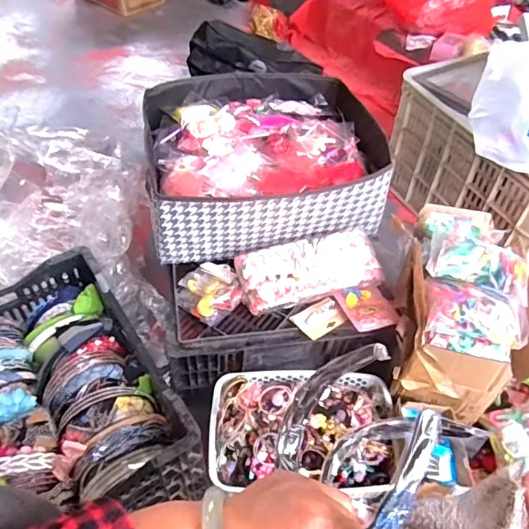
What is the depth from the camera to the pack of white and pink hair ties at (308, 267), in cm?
81.6
